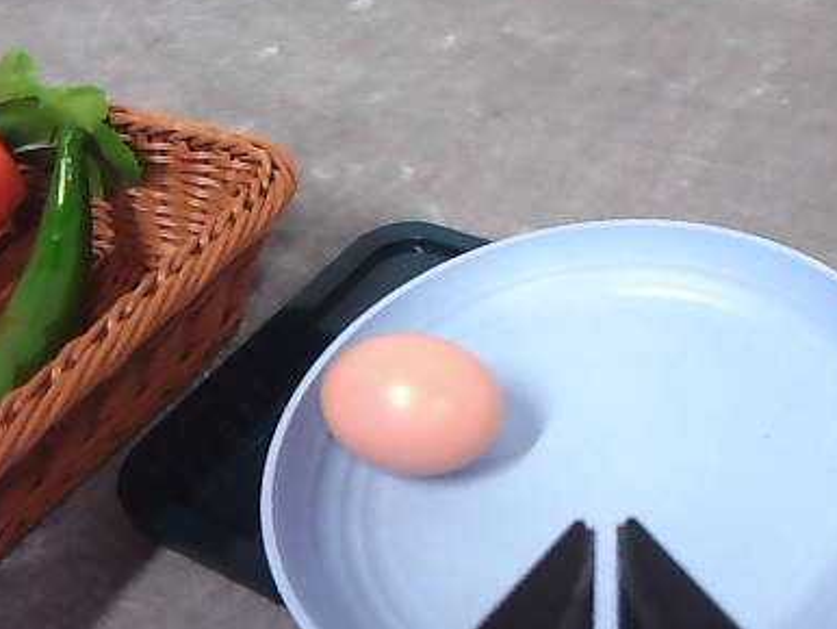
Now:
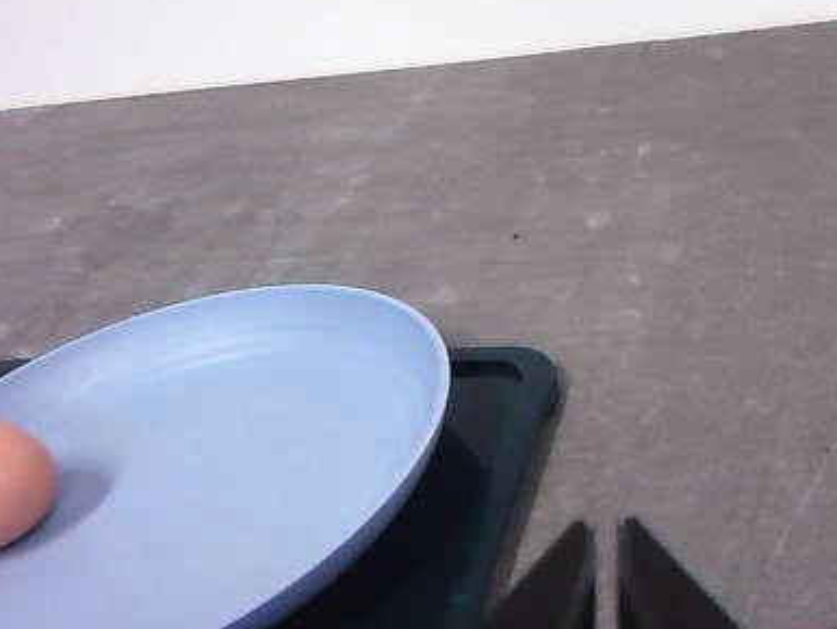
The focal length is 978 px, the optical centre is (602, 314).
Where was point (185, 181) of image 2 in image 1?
[580, 18]
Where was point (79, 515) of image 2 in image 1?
[514, 454]
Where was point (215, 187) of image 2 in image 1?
[613, 36]
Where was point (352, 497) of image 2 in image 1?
[805, 536]
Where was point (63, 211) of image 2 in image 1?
[456, 28]
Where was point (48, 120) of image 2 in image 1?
out of view
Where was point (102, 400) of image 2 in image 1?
[527, 311]
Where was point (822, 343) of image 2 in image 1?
out of view
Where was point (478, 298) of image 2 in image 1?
out of view
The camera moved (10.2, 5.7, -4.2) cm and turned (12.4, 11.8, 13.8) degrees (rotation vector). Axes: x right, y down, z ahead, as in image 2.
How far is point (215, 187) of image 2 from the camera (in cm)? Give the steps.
Match in image 1: (613, 36)
Lens distortion: small
Corrected for the turn = (613, 36) rotated by (-12.4, -11.8, -13.8) degrees = (372, 279)
Disparity in x = 372 - 215 = 157 px
Pixels from centre = 372 - 602 = -230 px
Depth = (focal length · move right - pixels from centre · move ahead) / disparity = (978 · 10.2 - (-230) · (-4.2)) / 157 = (9975.6 - 966) / 157 = 9009.6 / 157 = 57.4 cm
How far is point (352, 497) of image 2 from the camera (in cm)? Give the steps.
Match in image 1: (805, 536)
Lens distortion: small
Corrected for the turn = (805, 536) rotated by (-12.4, -11.8, -13.8) degrees = (684, 728)
Disparity in x = 684 - 352 = 332 px
Pixels from centre = 684 - 602 = 82 px
Depth = (focal length · move right - pixels from centre · move ahead) / disparity = (978 · 10.2 - 82 · (-4.2)) / 332 = (9975.6 - (-344.4)) / 332 = 10320 / 332 = 31.1 cm
